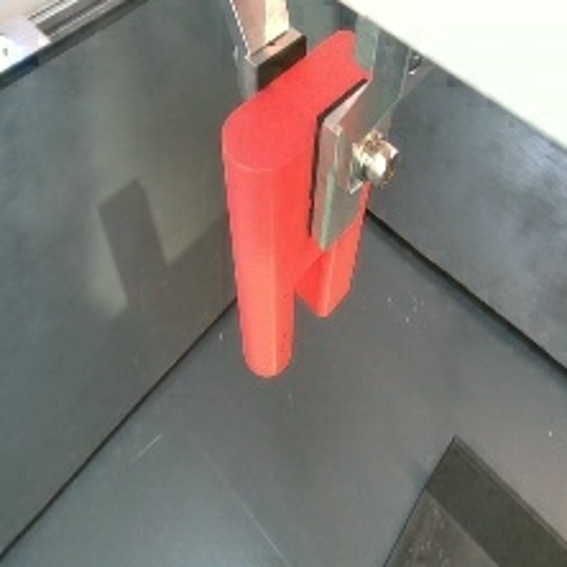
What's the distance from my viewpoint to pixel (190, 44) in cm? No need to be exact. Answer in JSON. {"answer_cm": 35}
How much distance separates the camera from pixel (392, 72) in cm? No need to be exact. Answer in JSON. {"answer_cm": 10}
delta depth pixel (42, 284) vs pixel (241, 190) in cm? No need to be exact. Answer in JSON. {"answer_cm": 17}
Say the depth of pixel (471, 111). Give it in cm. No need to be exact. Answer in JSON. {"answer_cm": 38}
